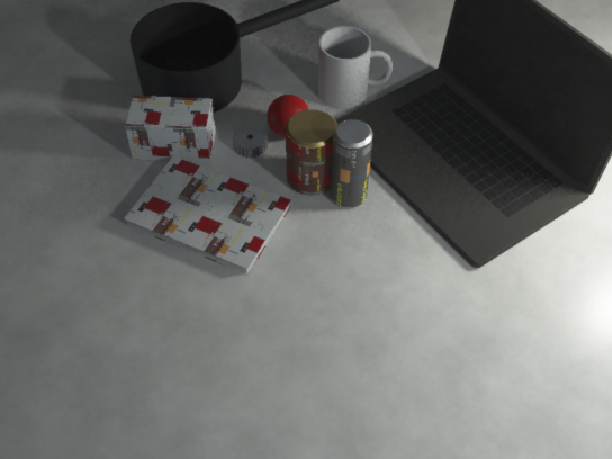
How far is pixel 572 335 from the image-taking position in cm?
108.2

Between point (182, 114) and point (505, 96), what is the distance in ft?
1.61

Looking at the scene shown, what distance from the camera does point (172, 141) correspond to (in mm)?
1233

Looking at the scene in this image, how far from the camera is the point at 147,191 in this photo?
1.21 metres

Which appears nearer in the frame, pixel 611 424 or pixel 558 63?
pixel 611 424

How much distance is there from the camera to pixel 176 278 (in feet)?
3.73

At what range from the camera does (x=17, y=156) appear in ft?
4.18

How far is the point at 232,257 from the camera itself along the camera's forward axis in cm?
114.0

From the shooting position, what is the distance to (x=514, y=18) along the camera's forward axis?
1201mm

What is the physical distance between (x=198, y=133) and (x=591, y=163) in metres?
0.57

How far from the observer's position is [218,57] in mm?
1408

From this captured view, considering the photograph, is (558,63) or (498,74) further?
(498,74)

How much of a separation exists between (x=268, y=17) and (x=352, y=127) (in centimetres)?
30.2

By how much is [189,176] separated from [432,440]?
519 millimetres

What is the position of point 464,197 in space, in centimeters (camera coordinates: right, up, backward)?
(23.0, 4.7, -121.1)

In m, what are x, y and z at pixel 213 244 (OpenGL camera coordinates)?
(-0.128, -0.021, -1.152)
